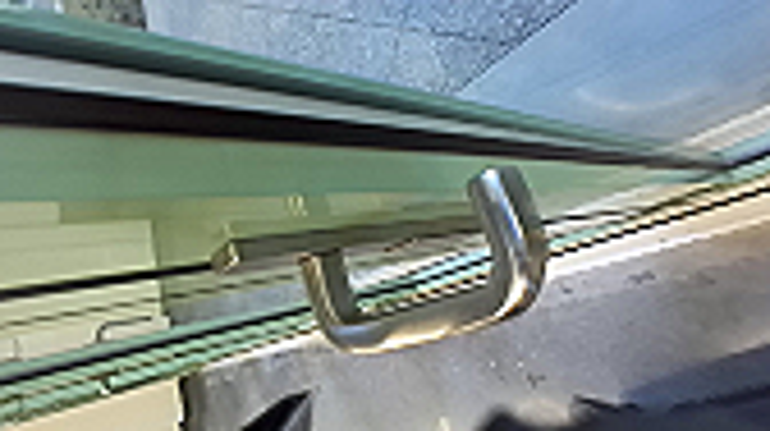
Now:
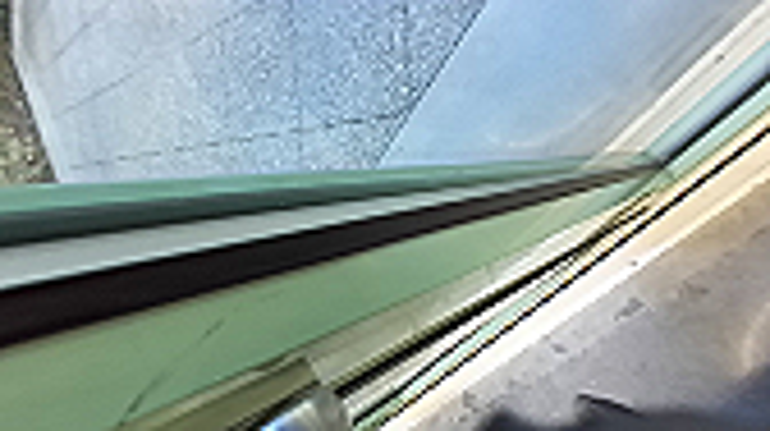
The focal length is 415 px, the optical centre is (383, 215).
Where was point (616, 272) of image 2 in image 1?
[646, 245]
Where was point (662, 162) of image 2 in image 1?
[729, 165]
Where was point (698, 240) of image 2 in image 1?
[729, 241]
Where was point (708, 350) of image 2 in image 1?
[690, 328]
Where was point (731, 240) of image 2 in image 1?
[755, 250]
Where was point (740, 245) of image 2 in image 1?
[760, 256]
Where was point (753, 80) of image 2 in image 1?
out of view
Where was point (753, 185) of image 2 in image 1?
out of view
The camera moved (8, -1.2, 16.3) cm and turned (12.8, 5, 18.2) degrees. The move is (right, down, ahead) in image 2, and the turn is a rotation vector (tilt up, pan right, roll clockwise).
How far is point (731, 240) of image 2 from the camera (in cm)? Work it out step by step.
In image 1: (755, 250)
Lens distortion: small
Corrected for the turn = (755, 250) rotated by (-12.8, -5, -18.2) degrees = (706, 231)
Shift in x = 706 - 731 = -25 px
Pixels from centre = 706 - 383 = 323 px
Depth = (focal length * move right - pixels from centre * move ahead) / shift = (415 * 8 - 323 * 16.3) / (-25) = (3320 - 5264.9) / (-25) = -1944.9 / (-25) = 77.8 cm
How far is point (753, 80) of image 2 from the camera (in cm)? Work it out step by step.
In image 1: out of view, so can't triangulate
Depth by eye: about 62.9 cm
